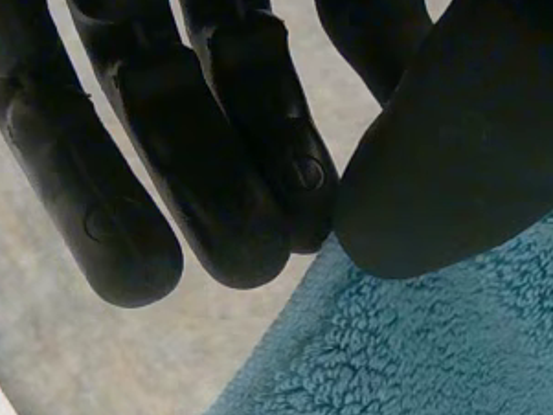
I'd like the distance from the camera to the spot at (4, 287). Give it in millimetres. Digits only. -> 633
In three-dimensional space, how far apart are the spot at (272, 0) and the spot at (282, 0), in millimetres? Digits only. -> 8
Roughly how far is the spot at (127, 342) from the spot at (234, 309) in the actual scene, in millimetres? Digits only. -> 97
Could you estimate how far the spot at (127, 342) is from the camera, in millimetres? Digits only. -> 626
From this vantage point, how far off is the spot at (359, 109), in millimetres? Digits only. -> 627
Determine whether the spot at (234, 309) is located at a distance greater than 400mm from the camera. Write 1 for yes and 0 for no. -> 1
